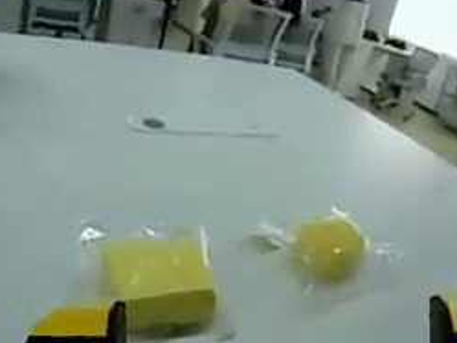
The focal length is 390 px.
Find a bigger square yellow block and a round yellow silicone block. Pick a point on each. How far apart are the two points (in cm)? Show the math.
Bigger square yellow block: pixel (158, 277), depth ≈ 29.0 cm
Round yellow silicone block: pixel (331, 246), depth ≈ 40.7 cm
Difference in the image plane ≈ 15.5 cm
Depth difference = 40.7 - 29.0 = 11.7 cm
Straight-line distance = √(difference in the image plane² + depth difference²) = √(15.5² + 11.7²) = 19.4 cm
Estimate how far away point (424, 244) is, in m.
0.528
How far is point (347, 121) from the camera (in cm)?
102.1
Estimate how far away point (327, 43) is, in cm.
390.6
